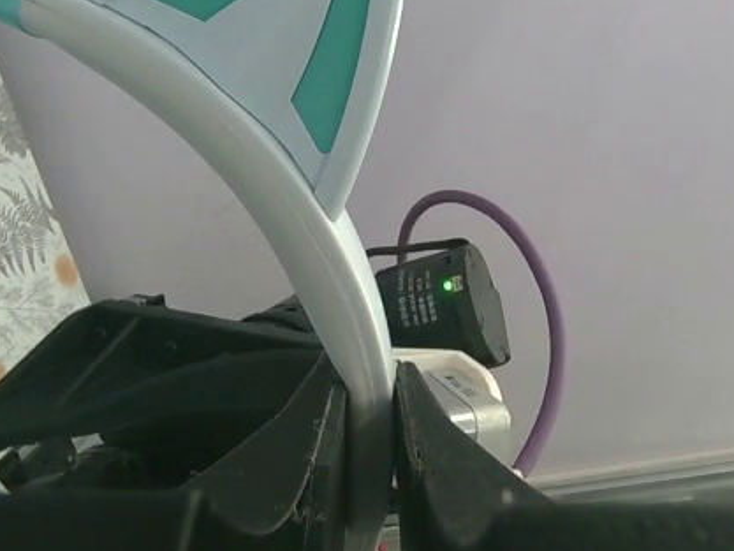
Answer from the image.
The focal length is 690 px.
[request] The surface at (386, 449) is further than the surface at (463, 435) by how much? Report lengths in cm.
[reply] Roughly 3.0 cm farther from the camera.
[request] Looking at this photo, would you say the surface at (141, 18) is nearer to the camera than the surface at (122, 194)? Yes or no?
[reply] Yes.
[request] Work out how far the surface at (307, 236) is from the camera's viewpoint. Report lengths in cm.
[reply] The camera is 11.4 cm from the surface at (307, 236).
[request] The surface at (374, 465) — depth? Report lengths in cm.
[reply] The camera is 12.5 cm from the surface at (374, 465).
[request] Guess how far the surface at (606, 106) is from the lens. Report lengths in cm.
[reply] I'd estimate 75.4 cm.
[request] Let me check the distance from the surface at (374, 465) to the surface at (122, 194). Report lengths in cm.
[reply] Just about 79.2 cm.
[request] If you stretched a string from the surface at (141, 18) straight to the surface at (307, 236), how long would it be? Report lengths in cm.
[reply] Around 4.2 cm, point to point.
